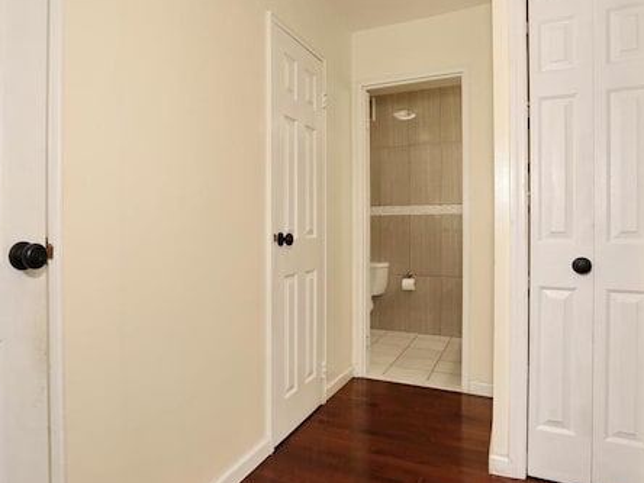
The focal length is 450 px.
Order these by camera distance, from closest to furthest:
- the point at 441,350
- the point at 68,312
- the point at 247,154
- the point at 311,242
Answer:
the point at 68,312
the point at 247,154
the point at 311,242
the point at 441,350

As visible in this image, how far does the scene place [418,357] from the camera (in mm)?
3930

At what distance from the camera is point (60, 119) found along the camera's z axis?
1.15m

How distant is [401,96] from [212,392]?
12.2ft

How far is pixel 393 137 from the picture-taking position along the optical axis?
4.70 meters

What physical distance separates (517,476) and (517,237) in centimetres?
105

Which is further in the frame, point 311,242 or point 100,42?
point 311,242

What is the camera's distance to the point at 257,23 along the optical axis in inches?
83.2

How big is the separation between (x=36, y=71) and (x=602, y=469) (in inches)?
99.7

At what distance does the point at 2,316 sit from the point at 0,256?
15cm

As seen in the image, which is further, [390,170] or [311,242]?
[390,170]

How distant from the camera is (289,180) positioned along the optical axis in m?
2.42

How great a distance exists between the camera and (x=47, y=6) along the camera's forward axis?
1.12 metres

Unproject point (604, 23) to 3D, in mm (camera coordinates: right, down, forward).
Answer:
(1161, -907, 1989)

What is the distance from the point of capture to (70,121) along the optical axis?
118 cm

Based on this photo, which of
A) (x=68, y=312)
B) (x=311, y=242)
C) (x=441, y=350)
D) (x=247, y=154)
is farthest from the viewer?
(x=441, y=350)

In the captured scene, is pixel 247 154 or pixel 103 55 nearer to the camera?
pixel 103 55

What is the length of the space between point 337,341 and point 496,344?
1.22m

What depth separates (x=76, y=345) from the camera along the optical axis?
1225mm

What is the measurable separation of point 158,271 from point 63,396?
1.61ft

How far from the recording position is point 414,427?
2603 millimetres

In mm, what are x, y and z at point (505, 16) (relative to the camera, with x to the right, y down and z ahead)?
(810, -1006, 2094)

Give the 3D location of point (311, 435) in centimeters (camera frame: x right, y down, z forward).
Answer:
(-7, 104, 247)
